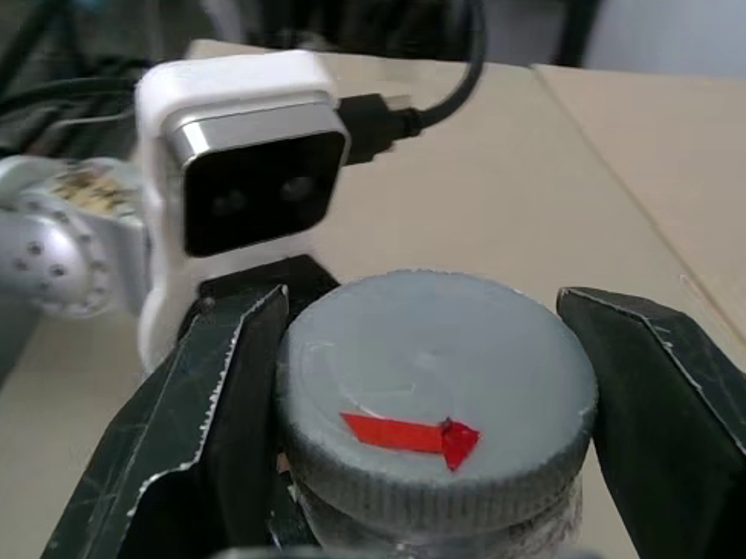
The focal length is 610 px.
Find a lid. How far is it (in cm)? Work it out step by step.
Position in the image: (433, 348)
Opposite edges: (278, 398), (594, 406)
Apparent size = √((594 − 278)² + (406 − 398)²) = 316 px
Real size ≈ 4.2 cm
Distance = focal length × real size / apparent size = 610 × 4.2 / 316 = 8.1 cm
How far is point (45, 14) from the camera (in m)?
0.167
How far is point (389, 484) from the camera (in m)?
0.070
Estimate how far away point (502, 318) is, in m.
0.094
